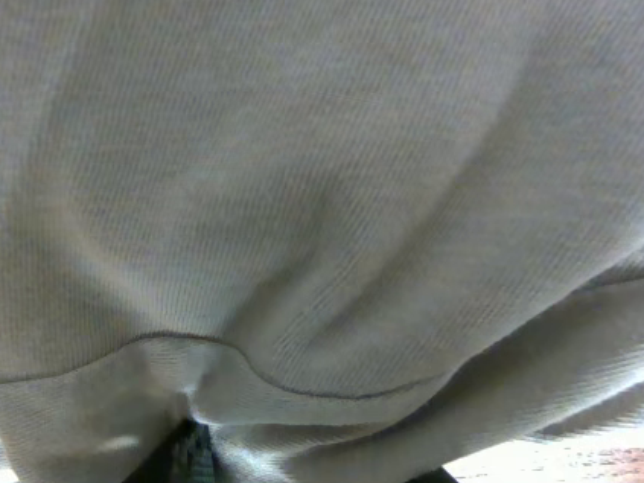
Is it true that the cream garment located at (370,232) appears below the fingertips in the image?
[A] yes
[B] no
B
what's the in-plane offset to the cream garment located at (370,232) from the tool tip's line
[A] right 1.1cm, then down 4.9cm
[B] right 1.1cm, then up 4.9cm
B
